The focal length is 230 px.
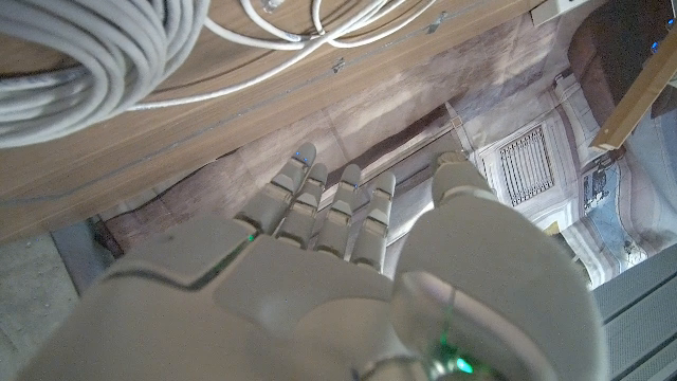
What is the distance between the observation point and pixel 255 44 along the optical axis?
18.4cm

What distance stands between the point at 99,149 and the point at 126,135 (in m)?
0.031

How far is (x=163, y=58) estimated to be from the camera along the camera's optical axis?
0.402 ft

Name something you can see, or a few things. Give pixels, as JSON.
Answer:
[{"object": "winder", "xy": [645, 101]}]

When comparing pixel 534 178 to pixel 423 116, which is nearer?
pixel 423 116

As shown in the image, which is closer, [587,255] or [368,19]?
[368,19]

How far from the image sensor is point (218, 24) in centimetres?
14.8

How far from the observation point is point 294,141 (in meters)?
0.608

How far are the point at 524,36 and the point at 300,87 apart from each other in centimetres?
73.0

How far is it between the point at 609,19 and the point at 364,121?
2.715ft

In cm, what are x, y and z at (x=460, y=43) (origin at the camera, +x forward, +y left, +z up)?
(65.9, -33.1, 40.0)

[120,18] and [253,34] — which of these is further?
[253,34]

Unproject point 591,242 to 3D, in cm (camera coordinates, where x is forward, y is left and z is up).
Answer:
(76.4, -81.0, -13.3)

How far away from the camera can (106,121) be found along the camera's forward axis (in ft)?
0.648

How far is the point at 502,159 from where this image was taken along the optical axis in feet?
2.230

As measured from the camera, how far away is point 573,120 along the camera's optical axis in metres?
0.702

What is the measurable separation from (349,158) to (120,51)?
1.770 feet

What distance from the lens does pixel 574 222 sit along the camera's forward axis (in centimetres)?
76.8
